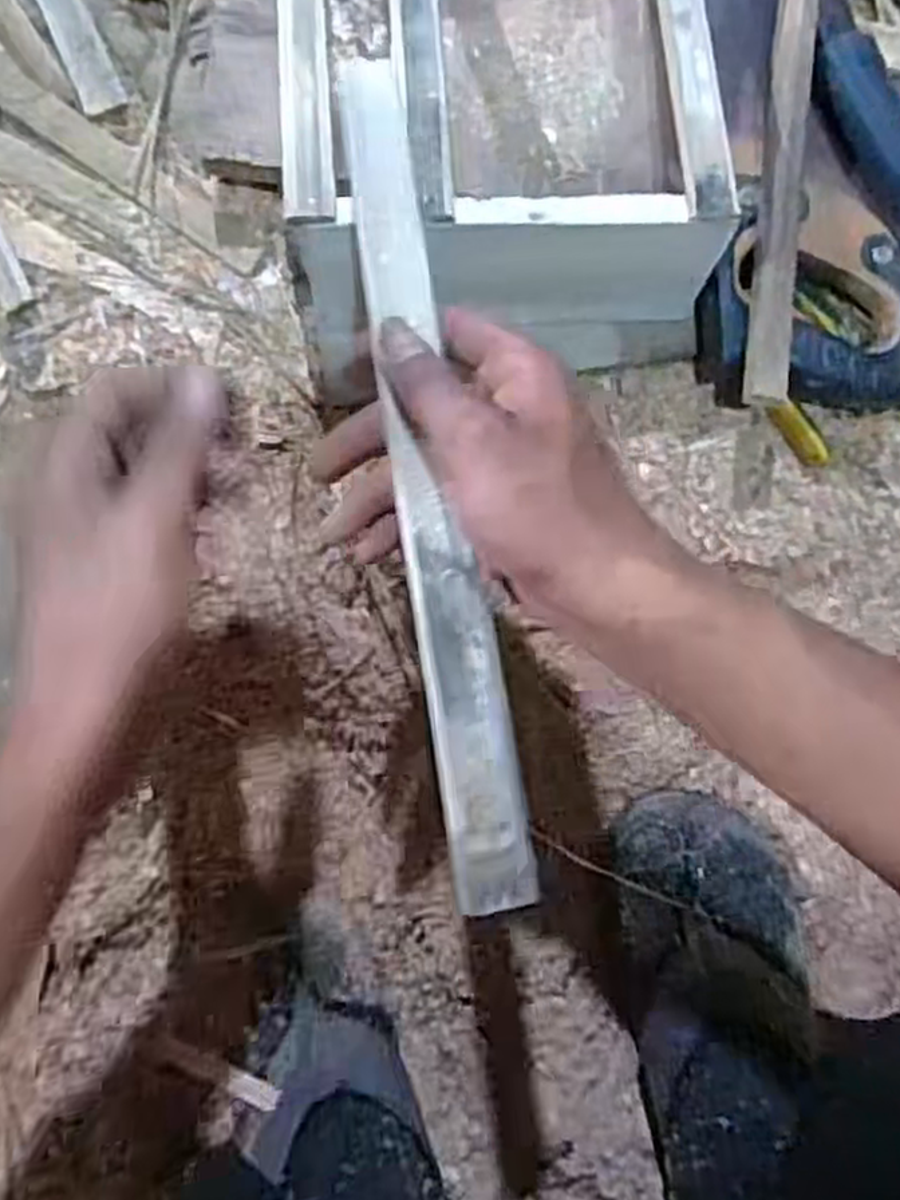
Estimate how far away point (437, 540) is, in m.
0.35
